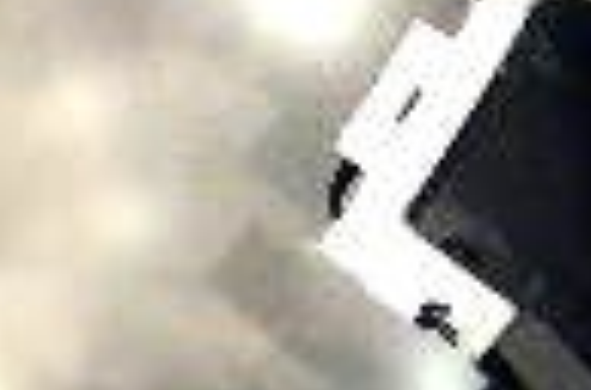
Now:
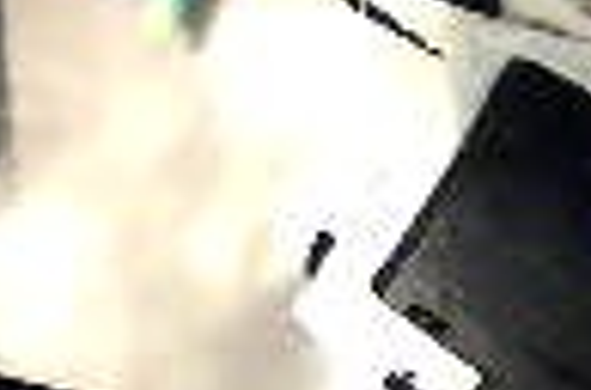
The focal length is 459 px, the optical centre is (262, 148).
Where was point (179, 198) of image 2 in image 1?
out of view
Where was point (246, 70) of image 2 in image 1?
out of view
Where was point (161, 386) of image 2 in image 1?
out of view
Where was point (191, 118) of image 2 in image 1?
out of view
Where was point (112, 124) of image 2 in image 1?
out of view
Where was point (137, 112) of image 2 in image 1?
out of view
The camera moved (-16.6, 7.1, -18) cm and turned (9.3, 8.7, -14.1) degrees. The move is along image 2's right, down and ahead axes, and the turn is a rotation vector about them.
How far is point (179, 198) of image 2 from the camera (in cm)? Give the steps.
Match in image 1: out of view, so can't triangulate
Depth ≈ 36.5 cm
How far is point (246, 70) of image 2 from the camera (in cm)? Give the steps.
Match in image 1: out of view, so can't triangulate
Depth ≈ 34.3 cm
